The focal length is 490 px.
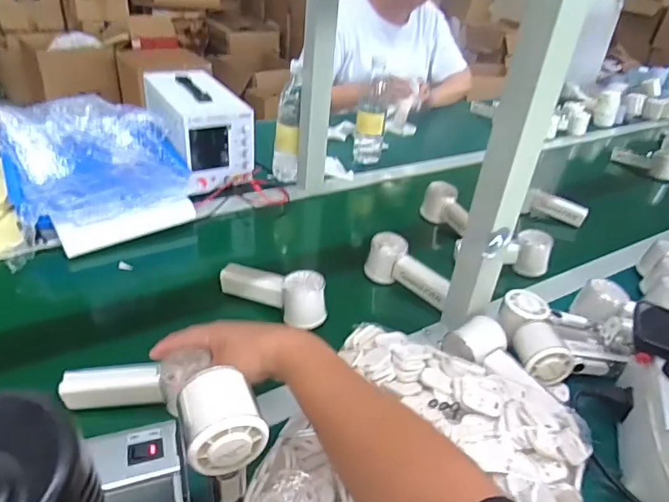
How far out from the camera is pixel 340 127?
1.153 metres

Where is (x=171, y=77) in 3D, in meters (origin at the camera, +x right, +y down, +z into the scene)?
(-0.306, -0.328, 0.930)

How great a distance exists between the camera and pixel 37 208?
2.228ft

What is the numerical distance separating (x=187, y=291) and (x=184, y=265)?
56 millimetres

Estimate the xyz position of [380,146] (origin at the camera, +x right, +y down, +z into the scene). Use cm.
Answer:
(10.0, -22.4, 104.9)

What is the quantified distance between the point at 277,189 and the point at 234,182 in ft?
0.262

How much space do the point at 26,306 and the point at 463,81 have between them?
1161mm

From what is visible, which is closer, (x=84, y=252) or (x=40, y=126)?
(x=84, y=252)

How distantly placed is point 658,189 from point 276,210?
916 mm

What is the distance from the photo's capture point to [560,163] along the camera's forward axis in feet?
4.627

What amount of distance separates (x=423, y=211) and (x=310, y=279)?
0.350m

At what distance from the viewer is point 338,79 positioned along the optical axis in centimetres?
133.9

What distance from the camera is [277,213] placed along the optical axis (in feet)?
3.285

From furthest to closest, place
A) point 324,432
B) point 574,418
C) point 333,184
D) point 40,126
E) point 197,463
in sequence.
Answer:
1. point 333,184
2. point 40,126
3. point 574,418
4. point 324,432
5. point 197,463

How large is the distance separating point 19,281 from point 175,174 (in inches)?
10.45

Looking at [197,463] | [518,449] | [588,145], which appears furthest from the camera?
[588,145]

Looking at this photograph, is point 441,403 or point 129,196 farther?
point 129,196

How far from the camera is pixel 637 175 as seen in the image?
119.7 centimetres

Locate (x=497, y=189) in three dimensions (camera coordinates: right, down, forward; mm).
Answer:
(179, -67, 534)

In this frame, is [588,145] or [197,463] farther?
[588,145]

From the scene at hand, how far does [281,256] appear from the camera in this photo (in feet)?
3.364

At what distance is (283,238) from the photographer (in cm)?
101.8

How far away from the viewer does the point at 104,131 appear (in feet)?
2.834
